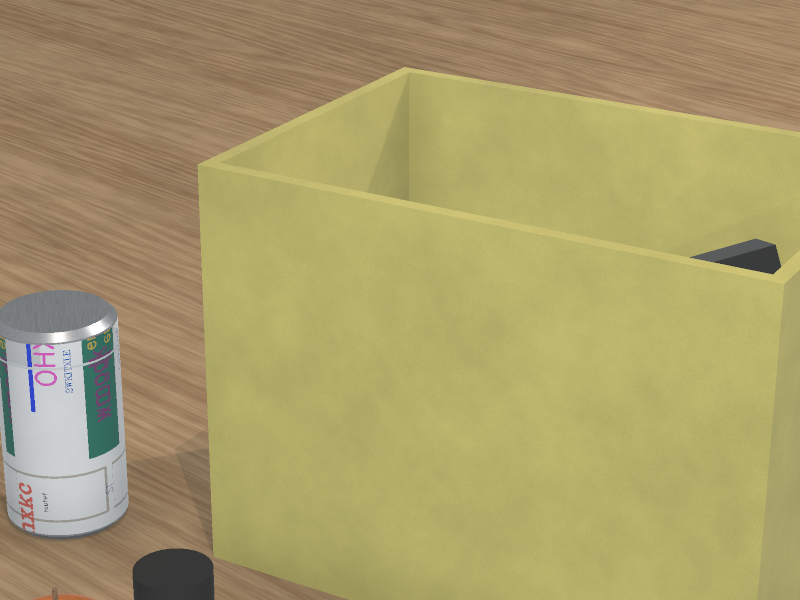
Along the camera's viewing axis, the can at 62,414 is 101.5 cm out.
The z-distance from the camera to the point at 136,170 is 161.1 cm.
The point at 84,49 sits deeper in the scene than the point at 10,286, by 57.7 cm.
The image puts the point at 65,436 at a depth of 102.0 cm.
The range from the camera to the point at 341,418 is 95.4 cm.
